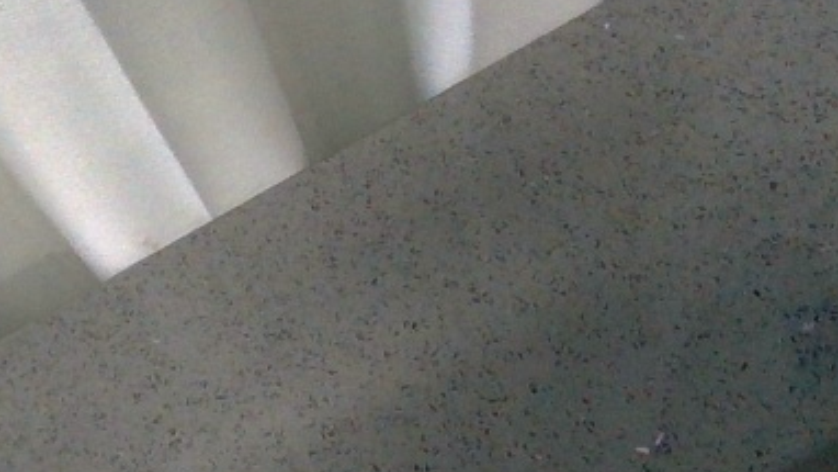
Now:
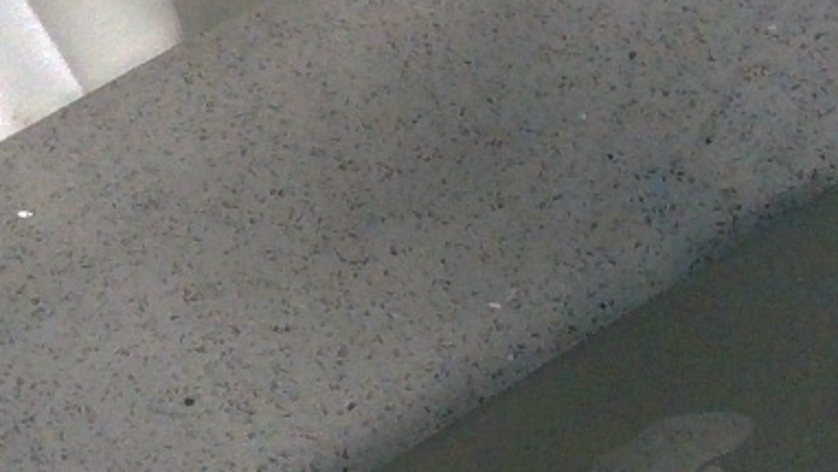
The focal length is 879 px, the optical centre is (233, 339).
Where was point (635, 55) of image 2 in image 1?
[776, 186]
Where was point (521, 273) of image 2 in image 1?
[668, 416]
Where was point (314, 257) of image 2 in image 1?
[452, 394]
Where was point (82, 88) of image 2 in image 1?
[210, 214]
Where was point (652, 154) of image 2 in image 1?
[801, 291]
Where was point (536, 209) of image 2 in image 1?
[681, 348]
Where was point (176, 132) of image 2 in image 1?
[305, 260]
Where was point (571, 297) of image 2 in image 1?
[724, 443]
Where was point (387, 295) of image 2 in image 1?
[529, 435]
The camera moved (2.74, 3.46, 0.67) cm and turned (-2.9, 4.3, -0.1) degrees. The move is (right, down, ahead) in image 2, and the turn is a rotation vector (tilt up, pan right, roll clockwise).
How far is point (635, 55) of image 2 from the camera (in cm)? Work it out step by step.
Match in image 1: (776, 186)
Lens distortion: small
Without the rotation = (776, 186) rotated by (2.9, -4.3, 0.1) degrees = (694, 148)
Parallax in y = 148 - 55 = 93 px
Pixels from centre = 148 - 339 = -191 px
Depth = (focal length × move down - pixels from centre × move ahead) / parallax = (879 × 3.46 - (-191) × 0.67) / 93 = (3041.34 - (-127.97)) / 93 = 3169.31 / 93 = 34.1 cm
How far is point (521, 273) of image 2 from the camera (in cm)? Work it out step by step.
Match in image 1: (668, 416)
Lens distortion: small
Without the rotation = (668, 416) rotated by (2.9, -4.3, 0.1) degrees = (587, 370)
Parallax in y = 370 - 273 = 97 px
Pixels from centre = 370 - 339 = 31 px
Depth = (focal length × move down - pixels from centre × move ahead) / parallax = (879 × 3.46 - 31 × 0.67) / 97 = (3041.34 - 20.77) / 97 = 3020.57 / 97 = 31.1 cm
